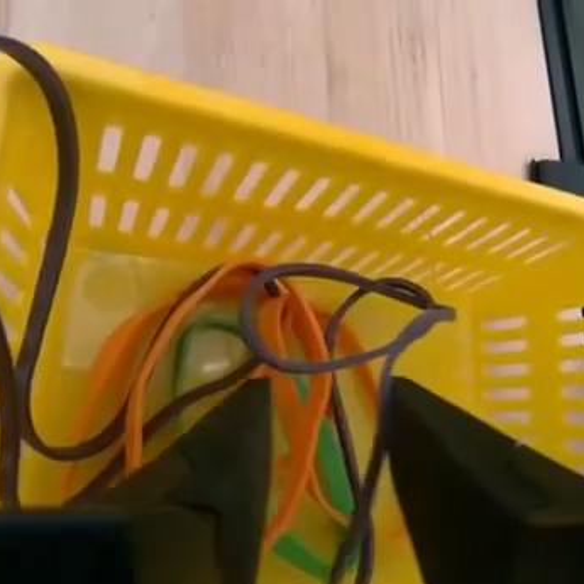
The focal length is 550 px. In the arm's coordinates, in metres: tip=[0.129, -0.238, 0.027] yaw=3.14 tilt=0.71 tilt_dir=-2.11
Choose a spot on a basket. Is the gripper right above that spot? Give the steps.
Basket: at (532, 322)
Spot straight below the gripper: (256, 416)
Offset right in the picture ≈ 0.075 m
Offset up in the picture ≈ 0.027 m
Picture right, in the arm's axes = (cos(yaw), sin(yaw)) = (cos(3.14), sin(3.14)) = (-1.000, 0.002)
Picture up, in the arm's axes = (-sin(yaw), cos(yaw)) = (-0.002, -1.000)
Move = offset right × picture right + offset up × picture up = 0.075 × (-1.000, 0.002) + 0.027 × (-0.002, -1.000) = (-0.075, -0.027) m
Goal = tip + move = (0.129, -0.238) + (-0.075, -0.027) = (0.054, -0.265) m
Distance to move = √((-0.075)² + (-0.027)²) = 0.080 m
Lined up (within 0.02 m)? 0.080 ≥ 0.02, so no
